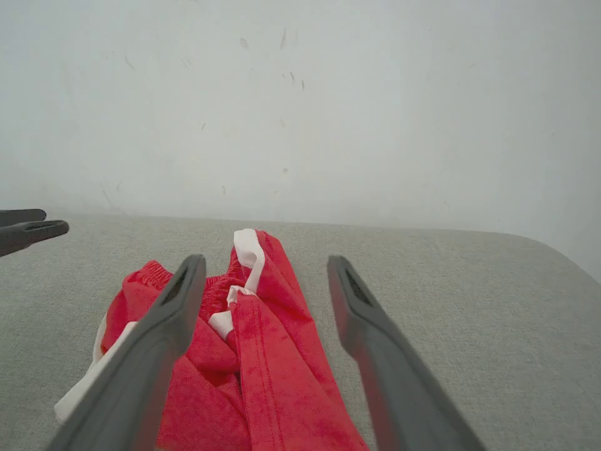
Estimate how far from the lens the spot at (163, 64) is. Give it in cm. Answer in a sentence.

The range from the camera to the spot at (163, 64) is 50 cm.

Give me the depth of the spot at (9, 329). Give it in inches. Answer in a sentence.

The depth of the spot at (9, 329) is 10 in.

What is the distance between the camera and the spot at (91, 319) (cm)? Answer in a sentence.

The spot at (91, 319) is at a depth of 28 cm.

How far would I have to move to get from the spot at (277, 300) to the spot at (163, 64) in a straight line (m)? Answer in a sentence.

The estimated distance from the spot at (163, 64) to the spot at (277, 300) is 0.46 m.

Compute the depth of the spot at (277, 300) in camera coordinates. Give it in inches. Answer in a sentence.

In this image, the depth of the spot at (277, 300) is roughly 11 in.

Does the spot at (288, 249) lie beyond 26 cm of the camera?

Yes

